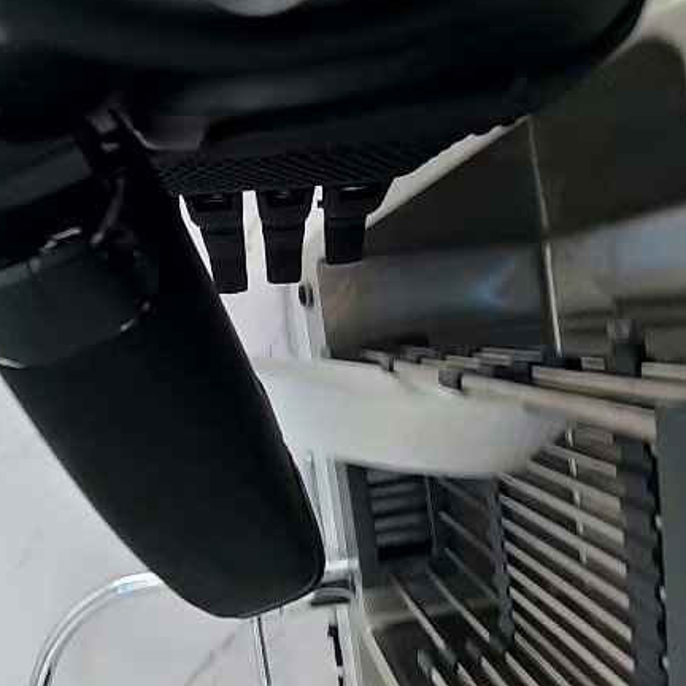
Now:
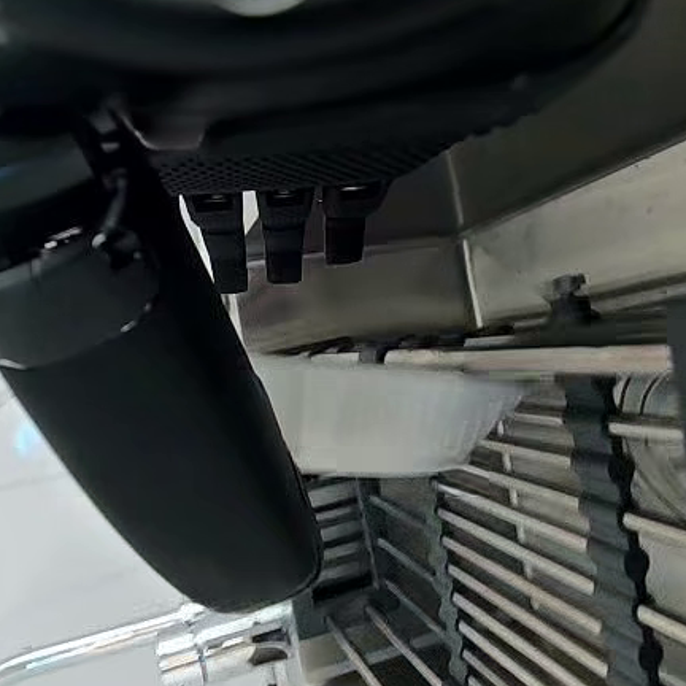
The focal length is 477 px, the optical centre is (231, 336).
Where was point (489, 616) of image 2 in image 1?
[539, 587]
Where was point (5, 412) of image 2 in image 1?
hidden
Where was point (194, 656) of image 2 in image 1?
hidden
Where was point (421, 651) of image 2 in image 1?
[474, 610]
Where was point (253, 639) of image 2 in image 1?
[325, 589]
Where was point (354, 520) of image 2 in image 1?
[418, 494]
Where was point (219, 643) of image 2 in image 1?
hidden
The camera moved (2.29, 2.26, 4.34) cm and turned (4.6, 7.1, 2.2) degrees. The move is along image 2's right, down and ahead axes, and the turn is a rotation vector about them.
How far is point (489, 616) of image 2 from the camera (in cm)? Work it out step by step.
Match in image 1: (539, 587)
Lens distortion: small
Corrected for the turn = (539, 587) rotated by (-4.6, -7.1, -2.2) degrees = (482, 607)
Parallax in y = 607 − 616 = -9 px, too small to triangulate
Depth by eye ≈ 24.9 cm
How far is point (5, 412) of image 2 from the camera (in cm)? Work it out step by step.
Match in image 1: hidden, so can't triangulate
Depth by eye ≈ 47.2 cm
